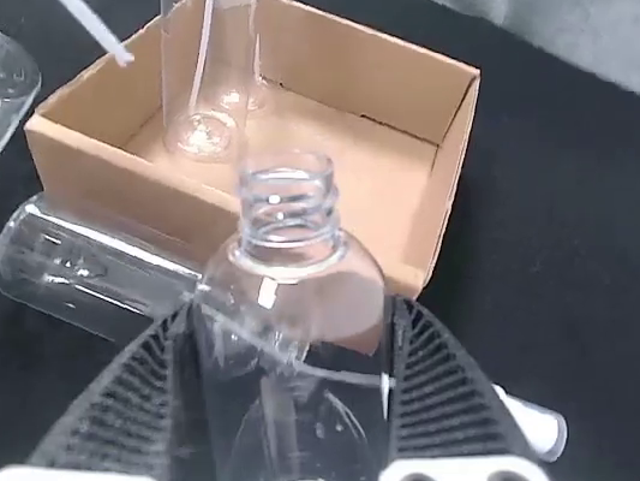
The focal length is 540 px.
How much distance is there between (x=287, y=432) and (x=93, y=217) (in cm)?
13.9

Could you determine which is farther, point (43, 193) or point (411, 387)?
point (43, 193)

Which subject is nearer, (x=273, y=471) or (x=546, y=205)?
(x=273, y=471)

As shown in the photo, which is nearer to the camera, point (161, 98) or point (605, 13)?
point (161, 98)

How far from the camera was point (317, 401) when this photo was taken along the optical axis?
108 mm

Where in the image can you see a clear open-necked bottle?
(297, 280)

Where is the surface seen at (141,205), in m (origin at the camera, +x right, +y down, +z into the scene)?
(-0.071, -0.014, 0.214)

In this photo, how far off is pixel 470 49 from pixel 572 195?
14.1 centimetres

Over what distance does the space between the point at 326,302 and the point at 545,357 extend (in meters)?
0.171

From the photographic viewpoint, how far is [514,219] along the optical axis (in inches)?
11.45

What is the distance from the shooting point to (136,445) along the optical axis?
0.090 meters

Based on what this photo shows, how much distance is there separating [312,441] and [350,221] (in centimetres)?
16.6

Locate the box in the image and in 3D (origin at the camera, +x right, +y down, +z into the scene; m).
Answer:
[428, 142], at (0.063, -0.057, 0.318)

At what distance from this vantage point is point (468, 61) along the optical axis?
381 mm

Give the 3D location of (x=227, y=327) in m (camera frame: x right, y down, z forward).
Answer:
(-0.018, 0.017, 0.108)

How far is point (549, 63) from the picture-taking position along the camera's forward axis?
400mm

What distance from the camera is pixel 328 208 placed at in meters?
0.108

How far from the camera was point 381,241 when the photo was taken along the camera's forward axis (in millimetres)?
265

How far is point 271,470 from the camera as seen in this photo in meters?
0.112
